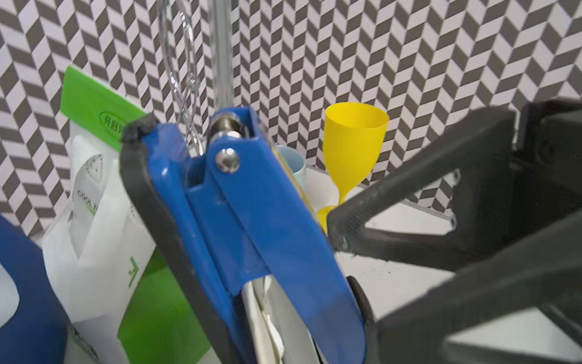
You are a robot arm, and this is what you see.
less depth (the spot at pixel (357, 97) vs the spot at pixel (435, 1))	the spot at pixel (435, 1)
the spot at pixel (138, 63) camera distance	577 mm
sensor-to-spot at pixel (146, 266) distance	238 mm
